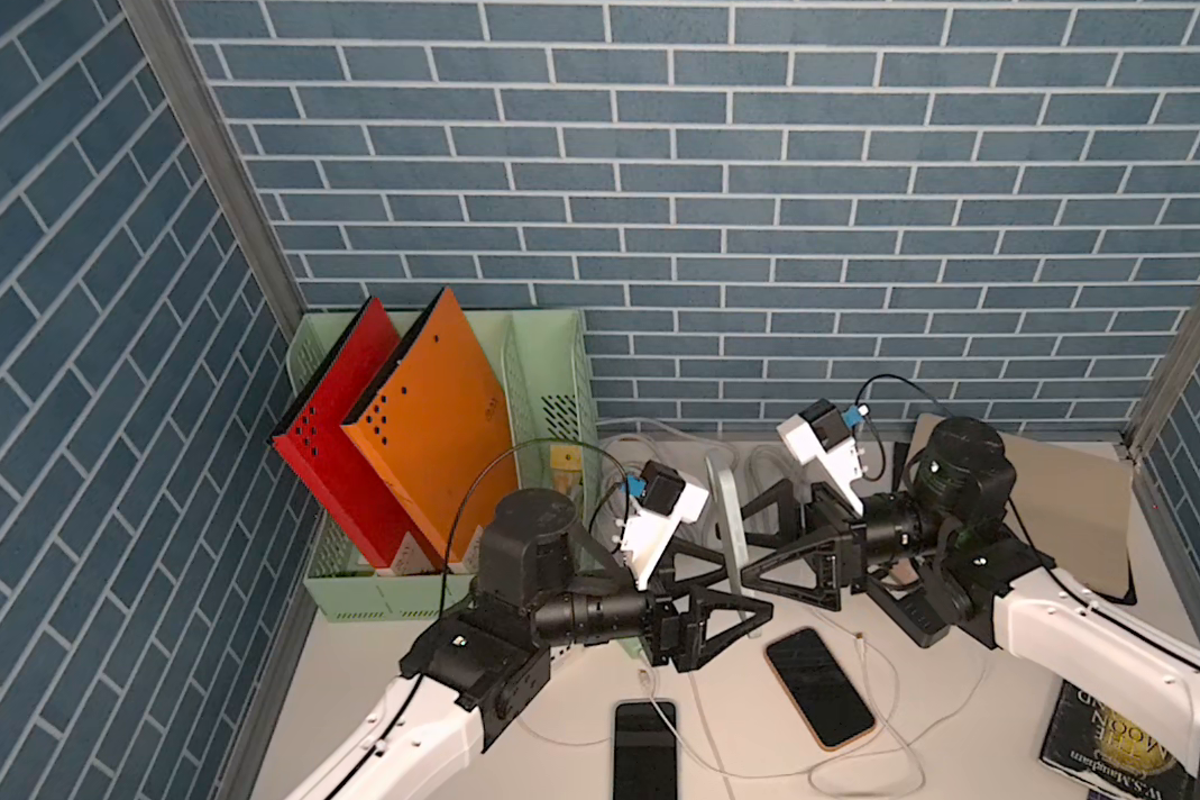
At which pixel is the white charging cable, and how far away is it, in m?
(906, 735), 0.938 m
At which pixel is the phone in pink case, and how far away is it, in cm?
(831, 705), 95.2 cm
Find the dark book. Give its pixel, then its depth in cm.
(1142, 778), 88.0 cm
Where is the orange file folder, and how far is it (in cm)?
(415, 416), 85.9 cm
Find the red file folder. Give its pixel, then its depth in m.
(312, 433), 0.842 m
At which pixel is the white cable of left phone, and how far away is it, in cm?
(729, 782), 90.5 cm
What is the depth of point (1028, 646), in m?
0.609
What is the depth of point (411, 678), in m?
0.539
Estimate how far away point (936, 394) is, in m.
1.218
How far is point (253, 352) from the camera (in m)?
1.023
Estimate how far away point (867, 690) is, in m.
0.976
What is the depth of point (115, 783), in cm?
76.9
